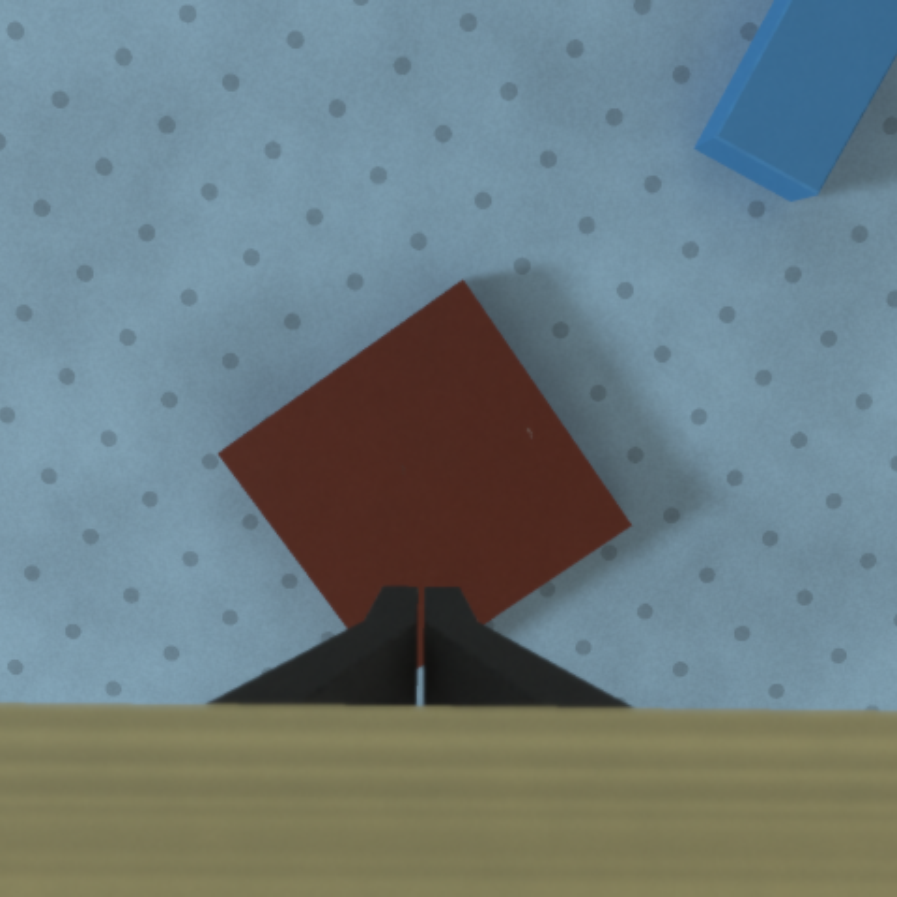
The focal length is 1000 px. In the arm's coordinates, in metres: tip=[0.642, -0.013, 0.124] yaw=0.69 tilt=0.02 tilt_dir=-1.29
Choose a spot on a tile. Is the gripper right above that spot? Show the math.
Tile: pixel (427, 471)
Going straight down, the gripper lands at: (423, 547)
Offset right in the picture ~ 0.001 m
Offset up in the picture ~ 0.016 m
Picture right, in the arm's axes = (cos(yaw), sin(yaw)) = (cos(0.69), sin(0.69)) = (0.771, 0.637)
Picture up, in the arm's axes = (-sin(yaw), cos(yaw)) = (-0.637, 0.771)
Move = offset right * picture right + offset up * picture up = 0.001 * (0.771, 0.637) + 0.016 * (-0.637, 0.771) = (-0.009, 0.013) m
Target = tip + move = (0.642, -0.013) + (-0.009, 0.013) = (0.633, 0.000) m
Length of the move = sqrt((-0.009)**2 + 0.013**2) = 0.016 m
Lined up (within 0.02 m)? 0.016 < 0.02, so yes
